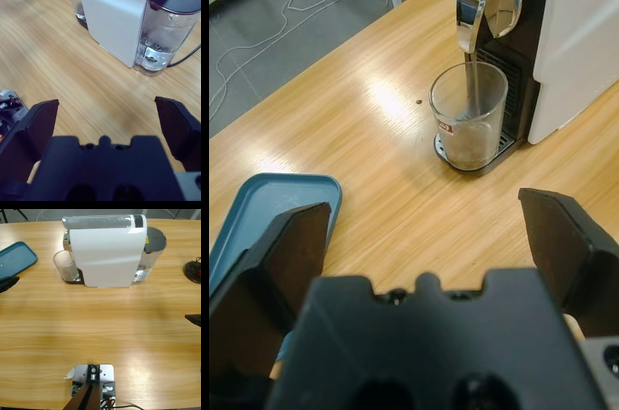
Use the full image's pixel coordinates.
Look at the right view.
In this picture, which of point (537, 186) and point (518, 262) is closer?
point (518, 262)

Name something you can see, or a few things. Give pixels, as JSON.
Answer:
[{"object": "glass", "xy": [470, 116]}]

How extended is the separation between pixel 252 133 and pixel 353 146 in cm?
20.6

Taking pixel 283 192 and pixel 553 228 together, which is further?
pixel 283 192

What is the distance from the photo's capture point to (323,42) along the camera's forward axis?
6.330ft

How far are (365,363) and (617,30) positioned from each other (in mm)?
339

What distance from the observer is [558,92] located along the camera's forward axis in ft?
0.84

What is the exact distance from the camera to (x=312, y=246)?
0.337 ft

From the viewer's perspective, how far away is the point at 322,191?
0.37 metres

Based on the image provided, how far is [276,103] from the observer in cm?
48.0

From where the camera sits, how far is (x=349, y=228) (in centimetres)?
33.2

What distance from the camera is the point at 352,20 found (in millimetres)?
1971

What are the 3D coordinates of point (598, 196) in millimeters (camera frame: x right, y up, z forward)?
(205, 10, 276)

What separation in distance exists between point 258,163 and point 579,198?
18.24 inches

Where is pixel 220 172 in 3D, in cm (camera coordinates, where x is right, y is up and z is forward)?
(-32.2, 5.4, 43.7)

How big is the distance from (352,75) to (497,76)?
0.31 meters

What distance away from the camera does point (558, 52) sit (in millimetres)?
211

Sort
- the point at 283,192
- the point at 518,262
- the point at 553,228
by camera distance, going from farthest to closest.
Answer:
the point at 283,192 > the point at 518,262 > the point at 553,228
